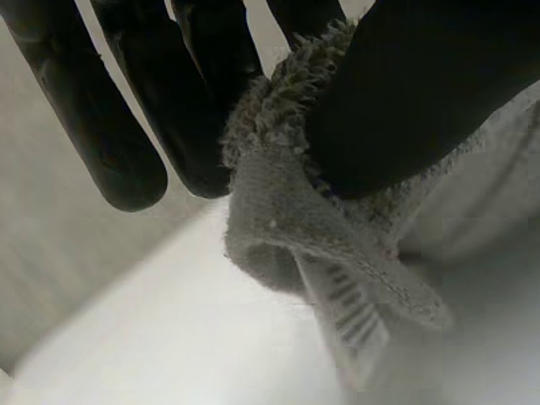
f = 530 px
**Check: the spot at pixel [66, 149] nearer than 0.9 m to camera?**
Yep

**What's the depth of the spot at pixel [131, 305] in this frame?**
Looks like 0.580 m.

**camera to the spot at pixel [222, 396] longer than camera to the spot at pixel [126, 293]?**
Nope

**How far does the spot at pixel [20, 230] lie from the point of view of this shot?**
About 0.647 m.

**How much distance lies between the spot at pixel [222, 396] and the spot at pixel [126, 293], point to point?**
approx 0.323 m

**What distance separates the spot at pixel [243, 402] from the camera?**
The camera is 0.316 m from the spot at pixel [243, 402].

**Give me the depth of the spot at pixel [301, 393].**
0.294 m from the camera.

**I'd like to know the distance between the spot at pixel [66, 149] and the spot at pixel [243, 402].**
Best guess: 0.444 m.

